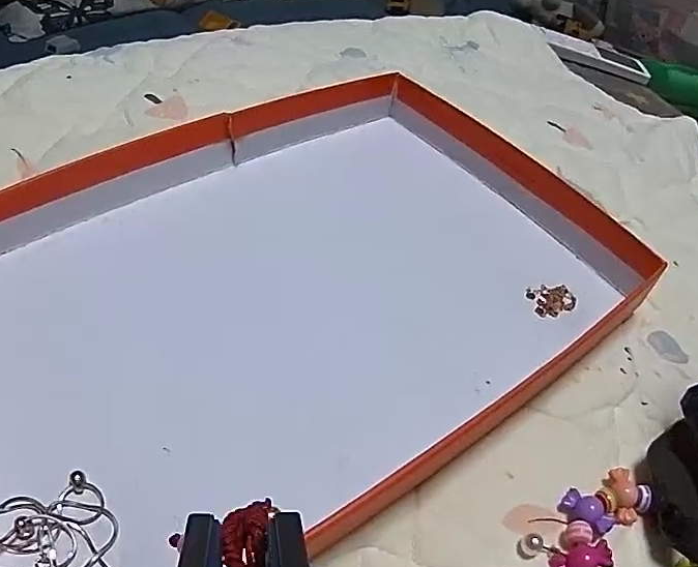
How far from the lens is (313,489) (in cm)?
19.7

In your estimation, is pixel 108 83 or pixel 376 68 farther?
pixel 376 68

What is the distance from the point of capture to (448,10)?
150.1 centimetres

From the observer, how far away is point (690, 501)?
0.628 ft

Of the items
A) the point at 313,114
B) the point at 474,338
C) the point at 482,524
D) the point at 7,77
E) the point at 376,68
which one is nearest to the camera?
the point at 482,524

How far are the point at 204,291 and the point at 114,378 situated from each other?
54mm

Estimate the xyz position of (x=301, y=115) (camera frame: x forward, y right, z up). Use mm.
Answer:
(331, -23, 90)

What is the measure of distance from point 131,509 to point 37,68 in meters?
0.321

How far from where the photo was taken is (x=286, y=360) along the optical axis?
23.2 centimetres

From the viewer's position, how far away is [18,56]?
1.135 meters

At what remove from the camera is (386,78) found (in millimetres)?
356

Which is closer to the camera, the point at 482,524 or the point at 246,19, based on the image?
the point at 482,524

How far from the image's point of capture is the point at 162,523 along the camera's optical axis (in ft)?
0.587

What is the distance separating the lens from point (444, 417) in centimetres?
22.6

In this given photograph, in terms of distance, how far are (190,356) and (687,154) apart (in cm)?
40.2

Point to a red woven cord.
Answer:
[244,544]

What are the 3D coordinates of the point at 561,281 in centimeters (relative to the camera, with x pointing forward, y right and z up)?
(29.4, 10.2, 0.3)

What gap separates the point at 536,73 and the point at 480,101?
0.115 m
